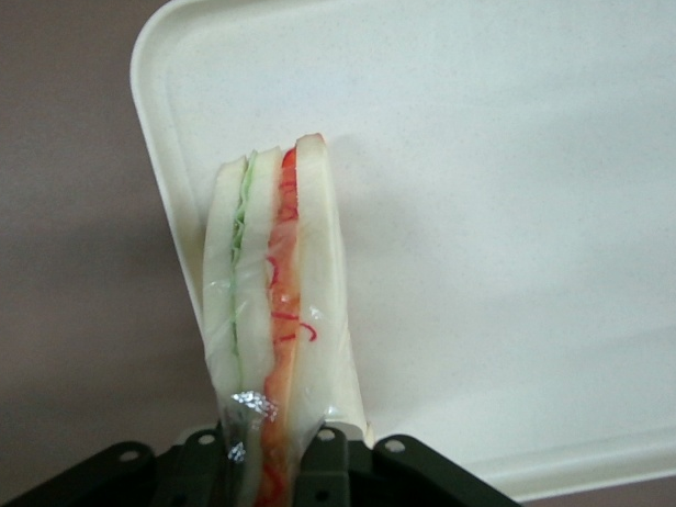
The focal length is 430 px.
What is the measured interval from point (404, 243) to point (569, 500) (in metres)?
0.179

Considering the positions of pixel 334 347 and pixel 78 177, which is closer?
pixel 334 347

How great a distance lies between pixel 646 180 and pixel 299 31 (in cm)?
18.0

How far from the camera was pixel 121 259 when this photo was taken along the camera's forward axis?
0.210 m

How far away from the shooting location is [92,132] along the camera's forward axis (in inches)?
7.84

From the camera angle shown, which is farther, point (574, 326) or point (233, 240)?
point (574, 326)

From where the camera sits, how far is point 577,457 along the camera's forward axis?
0.232 metres

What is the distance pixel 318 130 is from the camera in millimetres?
199

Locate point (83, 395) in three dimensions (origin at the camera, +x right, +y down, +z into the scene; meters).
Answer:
(-0.135, 0.076, 0.224)

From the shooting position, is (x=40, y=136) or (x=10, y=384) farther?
(x=10, y=384)

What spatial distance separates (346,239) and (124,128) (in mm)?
116

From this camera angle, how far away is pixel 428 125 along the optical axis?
0.199m

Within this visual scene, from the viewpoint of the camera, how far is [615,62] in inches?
7.69

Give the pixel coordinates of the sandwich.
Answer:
(274,308)

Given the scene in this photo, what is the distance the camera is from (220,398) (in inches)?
4.95

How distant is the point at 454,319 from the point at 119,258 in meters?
0.171

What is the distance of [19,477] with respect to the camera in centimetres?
23.2

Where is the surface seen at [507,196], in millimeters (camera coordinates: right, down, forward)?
(82, -27, 206)
